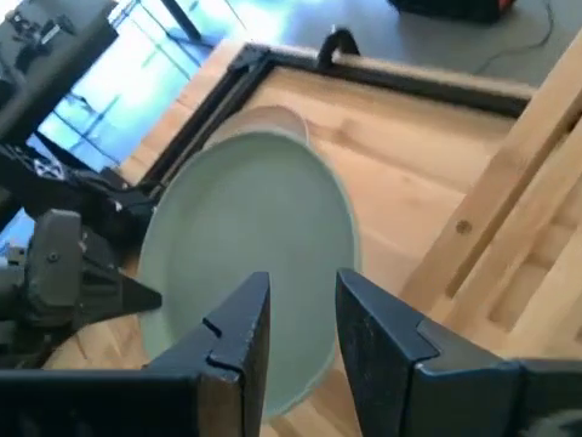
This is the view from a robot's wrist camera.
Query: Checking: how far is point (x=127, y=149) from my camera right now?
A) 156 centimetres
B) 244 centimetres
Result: B) 244 centimetres
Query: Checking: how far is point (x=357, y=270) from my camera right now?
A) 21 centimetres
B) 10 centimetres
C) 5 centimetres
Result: A) 21 centimetres
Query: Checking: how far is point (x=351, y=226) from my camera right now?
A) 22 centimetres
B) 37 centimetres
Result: A) 22 centimetres
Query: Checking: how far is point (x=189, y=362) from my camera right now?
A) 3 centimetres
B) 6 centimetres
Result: B) 6 centimetres
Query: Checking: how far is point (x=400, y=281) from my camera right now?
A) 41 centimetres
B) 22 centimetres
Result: A) 41 centimetres
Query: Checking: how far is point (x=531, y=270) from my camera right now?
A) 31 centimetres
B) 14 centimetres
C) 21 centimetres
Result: C) 21 centimetres
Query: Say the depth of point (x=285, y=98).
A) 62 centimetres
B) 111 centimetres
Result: A) 62 centimetres
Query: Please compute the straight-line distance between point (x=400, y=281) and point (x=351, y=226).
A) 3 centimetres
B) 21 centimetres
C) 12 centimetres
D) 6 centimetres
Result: B) 21 centimetres
